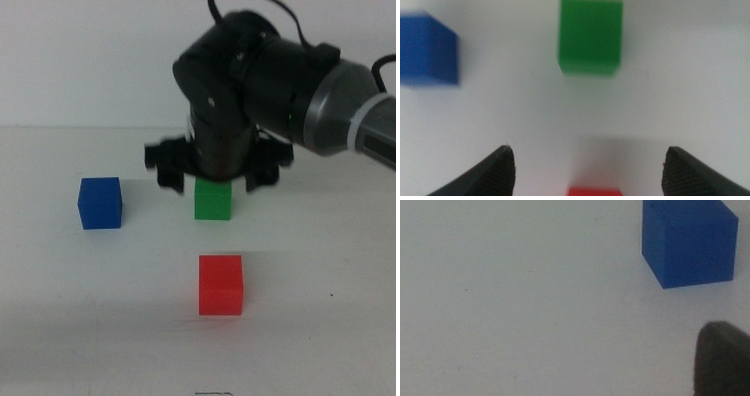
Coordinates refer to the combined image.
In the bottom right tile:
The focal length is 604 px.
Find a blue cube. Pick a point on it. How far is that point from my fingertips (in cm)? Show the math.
Where the fingertips would meet: at (517, 377), depth: about 11.9 cm
Blue cube: at (689, 239), depth: about 42.0 cm
Ahead = object depth - fingertip depth = 42.0 - 11.9 = 30.1 cm
Right of the fingertips: about 12.9 cm
Down from the fingertips: about -1.8 cm
Straight-line distance = sqrt(ahead^2 + right^2 + down^2) = sqrt(30.1^2 + 12.9^2 + (-1.8)^2) = 32.8 cm
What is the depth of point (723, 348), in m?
0.104
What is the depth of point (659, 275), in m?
0.442
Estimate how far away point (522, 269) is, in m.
0.483
